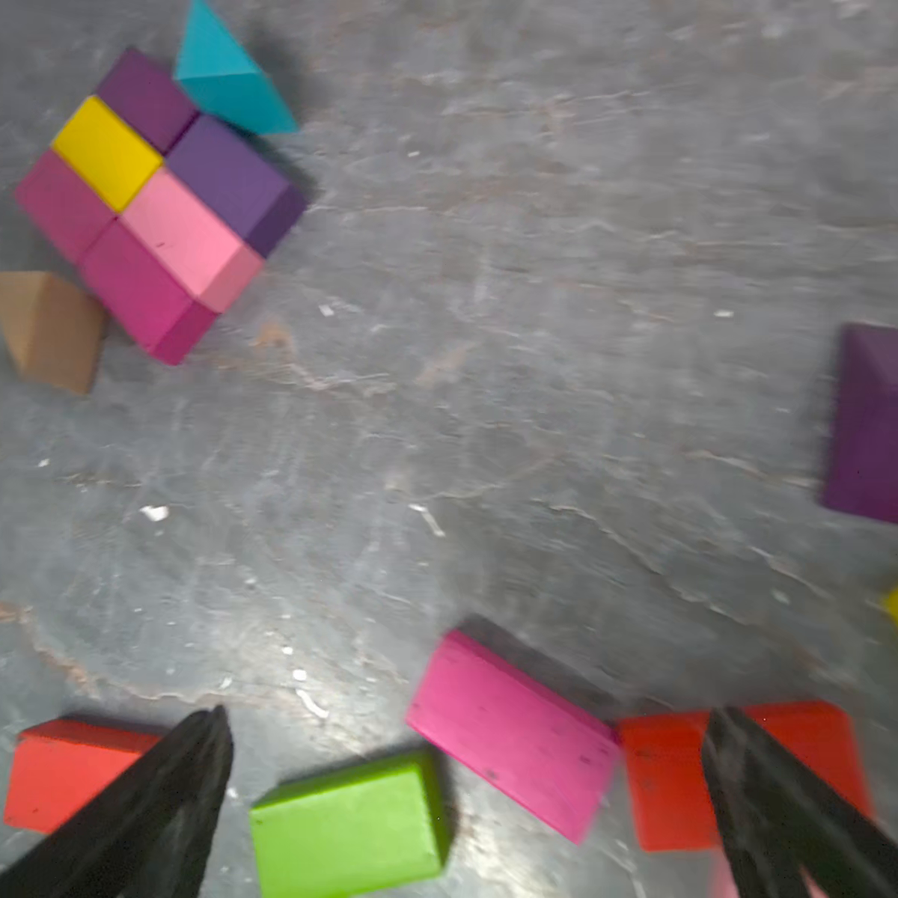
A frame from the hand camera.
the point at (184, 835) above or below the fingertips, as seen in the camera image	Below.
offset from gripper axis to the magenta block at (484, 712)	0.5 cm right / 4.8 cm down.
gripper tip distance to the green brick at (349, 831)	9.2 cm.
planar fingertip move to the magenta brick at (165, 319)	12.5 cm left / 3.9 cm up.
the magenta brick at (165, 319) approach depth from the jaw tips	14.2 cm.
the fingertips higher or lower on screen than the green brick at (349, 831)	Higher.
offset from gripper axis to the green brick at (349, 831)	3.7 cm left / 8.0 cm down.
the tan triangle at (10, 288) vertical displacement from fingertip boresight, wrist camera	5.0 cm up.
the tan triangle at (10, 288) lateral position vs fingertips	19.0 cm left.
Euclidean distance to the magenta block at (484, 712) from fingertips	6.3 cm.
